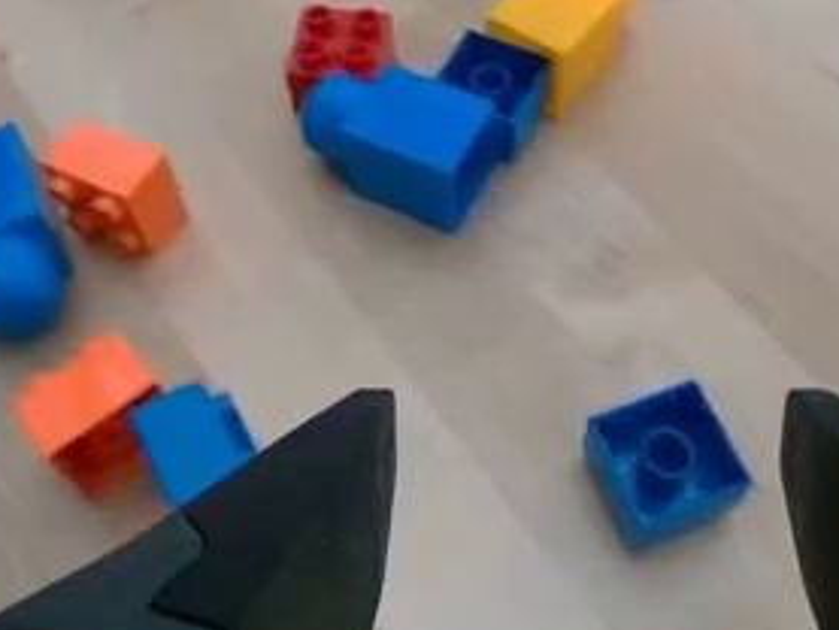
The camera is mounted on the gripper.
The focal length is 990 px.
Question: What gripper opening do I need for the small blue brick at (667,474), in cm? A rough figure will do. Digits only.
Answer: 4

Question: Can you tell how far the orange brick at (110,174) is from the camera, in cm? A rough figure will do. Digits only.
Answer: 28

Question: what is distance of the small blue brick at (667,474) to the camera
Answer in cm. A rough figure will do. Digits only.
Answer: 25

